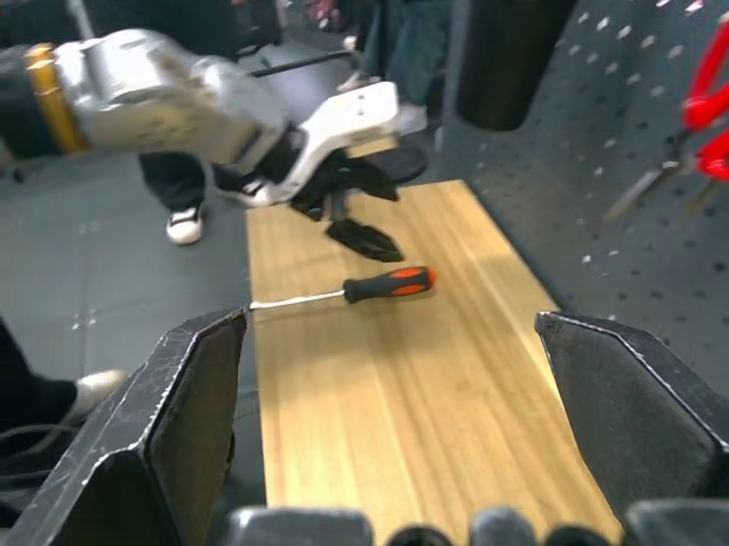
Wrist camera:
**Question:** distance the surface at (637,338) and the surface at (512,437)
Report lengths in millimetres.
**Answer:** 281 mm

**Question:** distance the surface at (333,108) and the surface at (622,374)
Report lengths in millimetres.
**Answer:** 305 mm

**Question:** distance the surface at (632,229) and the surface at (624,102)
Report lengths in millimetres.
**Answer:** 95 mm

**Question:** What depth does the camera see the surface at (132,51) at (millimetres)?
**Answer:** 257 mm

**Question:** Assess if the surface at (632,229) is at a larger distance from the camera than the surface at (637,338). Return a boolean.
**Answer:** True

